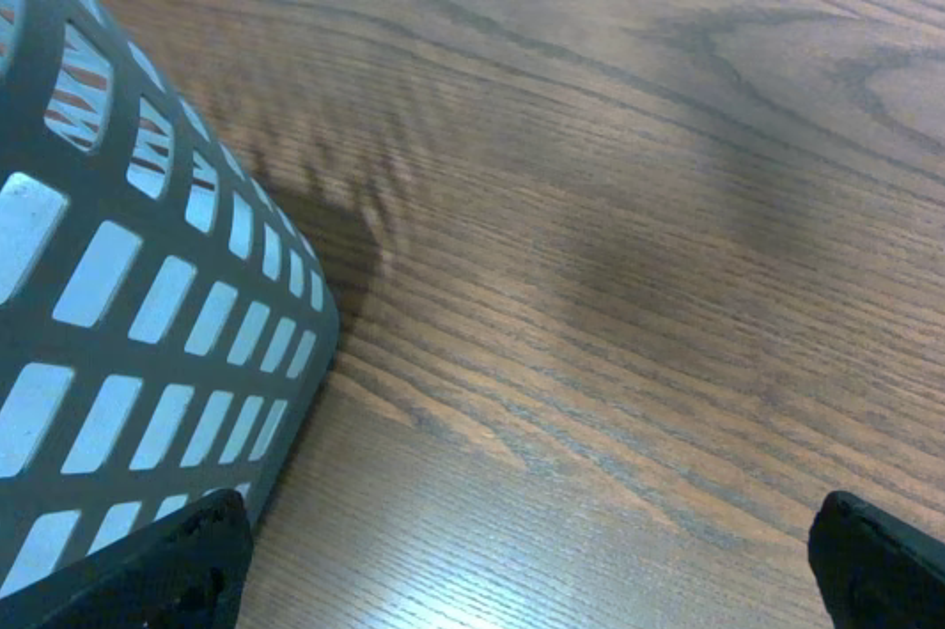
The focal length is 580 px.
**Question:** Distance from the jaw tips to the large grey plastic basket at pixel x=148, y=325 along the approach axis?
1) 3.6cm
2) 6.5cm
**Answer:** 2

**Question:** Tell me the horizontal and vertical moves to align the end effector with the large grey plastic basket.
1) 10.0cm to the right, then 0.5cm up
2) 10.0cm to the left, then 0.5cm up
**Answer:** 2

